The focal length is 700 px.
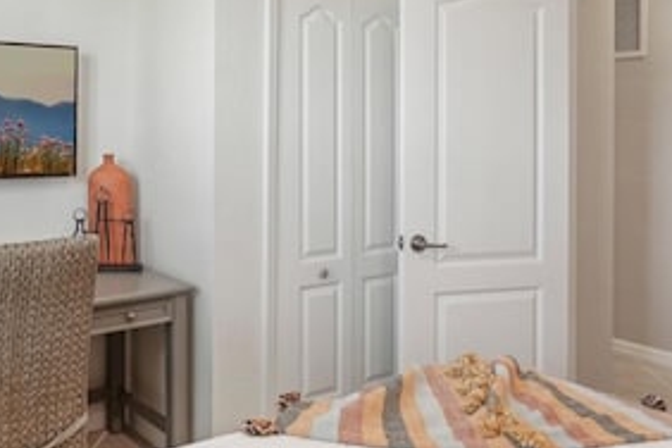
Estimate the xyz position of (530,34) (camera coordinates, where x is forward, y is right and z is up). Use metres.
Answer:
(3.16, 0.80, 0.82)

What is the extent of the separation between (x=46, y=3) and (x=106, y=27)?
310mm

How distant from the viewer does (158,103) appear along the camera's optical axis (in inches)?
119

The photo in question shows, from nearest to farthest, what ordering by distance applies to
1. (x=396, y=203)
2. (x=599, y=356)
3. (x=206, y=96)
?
1. (x=206, y=96)
2. (x=396, y=203)
3. (x=599, y=356)

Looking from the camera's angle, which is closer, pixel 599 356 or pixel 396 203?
pixel 396 203

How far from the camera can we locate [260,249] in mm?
2933

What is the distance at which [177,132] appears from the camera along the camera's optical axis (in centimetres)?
292

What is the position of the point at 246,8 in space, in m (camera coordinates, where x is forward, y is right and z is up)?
(2.77, -0.36, 0.88)

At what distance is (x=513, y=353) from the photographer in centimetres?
330

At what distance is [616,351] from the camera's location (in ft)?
16.6

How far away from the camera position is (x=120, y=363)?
3.29 metres

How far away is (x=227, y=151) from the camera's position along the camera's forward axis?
110 inches

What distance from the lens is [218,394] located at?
9.56 feet

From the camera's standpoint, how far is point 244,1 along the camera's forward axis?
2753mm

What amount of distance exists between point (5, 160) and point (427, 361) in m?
1.94

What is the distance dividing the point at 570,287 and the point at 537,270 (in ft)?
0.80

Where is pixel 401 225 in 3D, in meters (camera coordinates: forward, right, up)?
(3.09, 0.25, 0.01)

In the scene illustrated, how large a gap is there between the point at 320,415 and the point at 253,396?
1349mm

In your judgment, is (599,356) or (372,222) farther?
(599,356)

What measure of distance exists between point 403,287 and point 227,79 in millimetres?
1120

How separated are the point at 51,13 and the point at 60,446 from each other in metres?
1.80

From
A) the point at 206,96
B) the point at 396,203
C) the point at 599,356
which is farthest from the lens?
the point at 599,356

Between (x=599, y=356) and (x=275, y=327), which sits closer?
(x=275, y=327)
